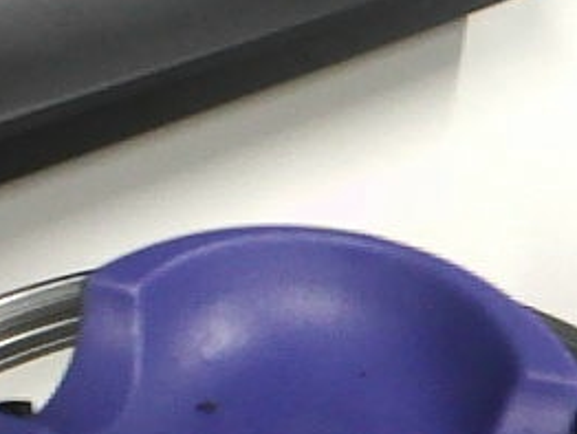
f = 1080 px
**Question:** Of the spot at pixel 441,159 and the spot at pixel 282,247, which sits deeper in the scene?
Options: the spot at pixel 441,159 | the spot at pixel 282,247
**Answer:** the spot at pixel 441,159

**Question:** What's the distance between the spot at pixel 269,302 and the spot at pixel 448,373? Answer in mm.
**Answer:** 22 millimeters.

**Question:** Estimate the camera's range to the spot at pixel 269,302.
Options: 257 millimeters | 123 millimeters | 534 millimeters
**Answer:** 123 millimeters

